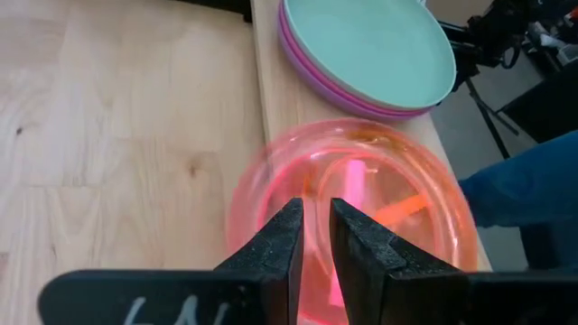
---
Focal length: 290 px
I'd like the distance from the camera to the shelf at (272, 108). Looks like 258 mm.
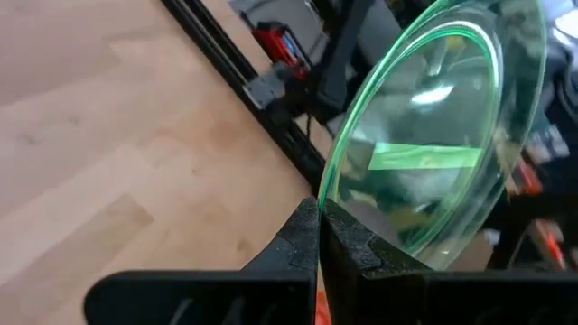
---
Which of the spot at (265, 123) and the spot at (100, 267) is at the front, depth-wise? Should be the spot at (100, 267).
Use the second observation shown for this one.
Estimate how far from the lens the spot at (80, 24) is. Its depth is about 387 mm.
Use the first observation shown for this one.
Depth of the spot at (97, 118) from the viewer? The spot at (97, 118) sits about 246 mm away.
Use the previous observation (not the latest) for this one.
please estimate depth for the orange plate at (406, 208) 246 mm or so.
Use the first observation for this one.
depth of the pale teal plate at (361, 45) 299 mm or so.
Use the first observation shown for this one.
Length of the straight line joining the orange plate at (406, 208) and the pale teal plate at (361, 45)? ~169 mm
